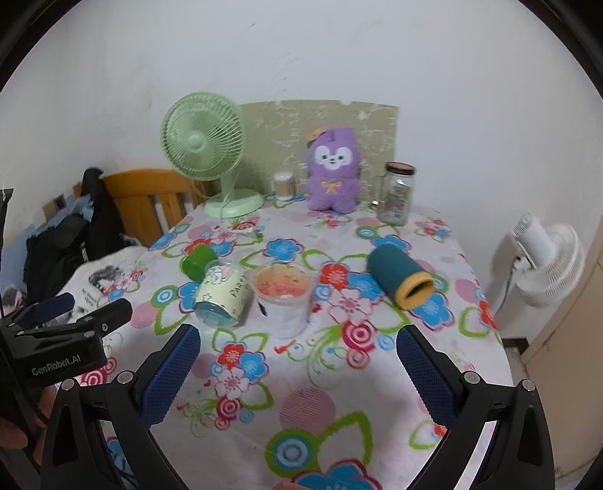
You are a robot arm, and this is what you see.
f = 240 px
How far does the camera sit from the small container @ (283, 185), in m?
=> 0.657 m
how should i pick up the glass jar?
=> gently, around the body, keeping it upright
how far is the surface at (267, 186) from the green cup @ (196, 260) in real life
Give it in m.
=> 0.414 m
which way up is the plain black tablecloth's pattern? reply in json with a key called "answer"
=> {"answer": "the tablecloth isn't plain black, it's white with a colorful flower print"}
What's the camera's distance to the surface at (144, 343), in m?
=> 0.269 m
Depth to the purple plush toy @ (332, 170), please. Give it in m.
=> 0.554 m
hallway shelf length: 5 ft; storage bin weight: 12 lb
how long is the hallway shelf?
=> 5 ft
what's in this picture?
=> a gripper reaches toward a table with a floral cloth, holding some cups, a glass jar, a plush toy and a fan, with another fan off to the right.
